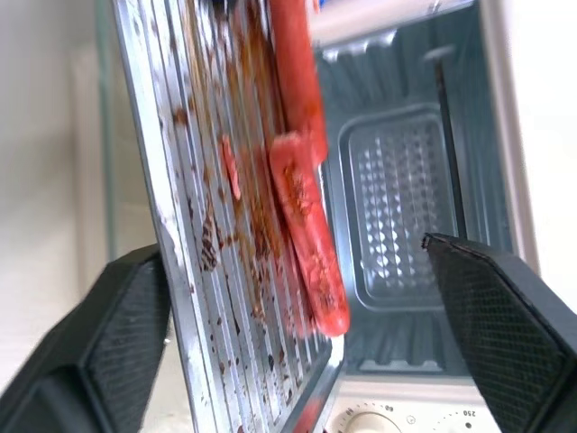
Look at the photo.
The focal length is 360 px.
> Looking at the picture, would you say the ribbed silver sausage tray located at (x=199, y=65) is left or right of the red sausage? Format: JSON
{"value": "left"}
> Taking the red sausage as the starting point, is the ribbed silver sausage tray located at (x=199, y=65) up or down in the frame? Format: JSON
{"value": "up"}
> For grasp planning: is the width of the red sausage less than 1.7 inches? Format: JSON
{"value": true}
